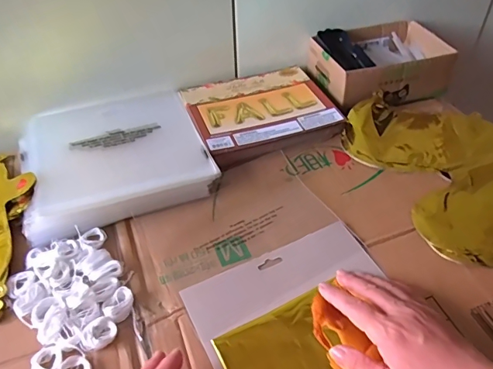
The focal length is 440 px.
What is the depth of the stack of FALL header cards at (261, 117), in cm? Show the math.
Opposite edges: (197, 131), (324, 93)
Real size ≈ 18.9 cm
Size in pixels = sqrt((324 - 197)^2 + (131 - 93)^2) = 133 px
Depth = focal length * real size / size in pixels = 440 * 18.9 / 133 = 62.5 cm
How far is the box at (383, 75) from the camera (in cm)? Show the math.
Opposite edges: (313, 76), (458, 52)
Real size ≈ 22.5 cm
Size in pixels = sqrt((458 - 313)^2 + (76 - 52)^2) = 147 px
Depth = focal length * real size / size in pixels = 440 * 22.5 / 147 = 67.3 cm
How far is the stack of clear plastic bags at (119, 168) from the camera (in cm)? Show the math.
Opposite edges: (22, 230), (220, 171)
Real size ≈ 26.5 cm
Size in pixels = sqrt((220 - 22)^2 + (230 - 171)^2) = 207 px
Depth = focal length * real size / size in pixels = 440 * 26.5 / 207 = 56.3 cm
